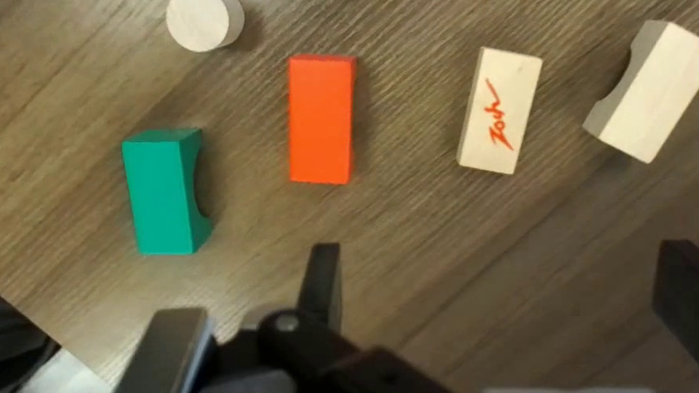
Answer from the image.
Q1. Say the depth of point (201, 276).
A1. Close to 13.9 inches.

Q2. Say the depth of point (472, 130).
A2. Close to 11.5 inches.

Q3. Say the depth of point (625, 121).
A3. Close to 10.6 inches.

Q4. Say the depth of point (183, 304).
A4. Close to 14.2 inches.

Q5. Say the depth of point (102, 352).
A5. Close to 14.9 inches.

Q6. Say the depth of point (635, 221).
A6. Close to 12.5 inches.

